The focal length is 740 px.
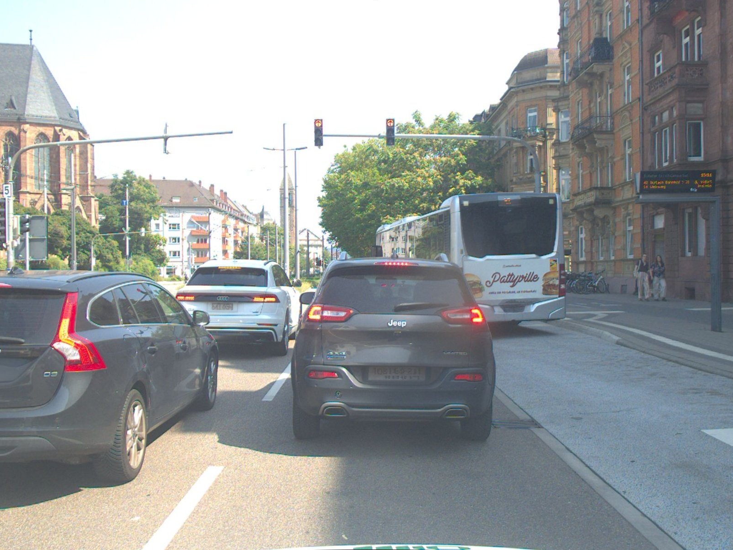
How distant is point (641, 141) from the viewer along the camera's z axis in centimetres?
3518

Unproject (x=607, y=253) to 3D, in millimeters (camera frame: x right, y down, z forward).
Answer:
(13246, -1123, 40612)

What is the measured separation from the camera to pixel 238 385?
9.93 meters

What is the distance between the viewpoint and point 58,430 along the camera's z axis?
465 centimetres

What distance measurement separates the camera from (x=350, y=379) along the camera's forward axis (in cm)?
610

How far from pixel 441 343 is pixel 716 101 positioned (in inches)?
1001

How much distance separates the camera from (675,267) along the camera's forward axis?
102 ft

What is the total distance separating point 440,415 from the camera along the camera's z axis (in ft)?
20.0

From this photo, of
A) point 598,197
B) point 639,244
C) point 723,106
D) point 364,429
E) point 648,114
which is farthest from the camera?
point 598,197

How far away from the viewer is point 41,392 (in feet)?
15.2

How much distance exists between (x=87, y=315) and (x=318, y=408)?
2070 millimetres

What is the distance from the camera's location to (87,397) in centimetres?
480

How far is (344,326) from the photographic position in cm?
613

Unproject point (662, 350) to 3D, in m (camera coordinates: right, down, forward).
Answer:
(4.96, 1.20, 12.38)

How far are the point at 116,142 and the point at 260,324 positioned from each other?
13.1 metres

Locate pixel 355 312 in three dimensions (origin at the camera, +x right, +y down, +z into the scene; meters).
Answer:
(-0.09, 0.30, 6.14)

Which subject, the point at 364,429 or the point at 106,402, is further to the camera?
the point at 364,429

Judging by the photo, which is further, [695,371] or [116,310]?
[695,371]

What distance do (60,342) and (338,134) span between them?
1940cm

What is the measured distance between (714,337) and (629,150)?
2485 centimetres

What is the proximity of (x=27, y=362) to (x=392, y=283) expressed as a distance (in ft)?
9.36

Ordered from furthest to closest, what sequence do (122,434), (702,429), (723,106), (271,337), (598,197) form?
1. (598,197)
2. (723,106)
3. (271,337)
4. (702,429)
5. (122,434)

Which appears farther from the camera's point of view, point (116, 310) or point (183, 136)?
point (183, 136)
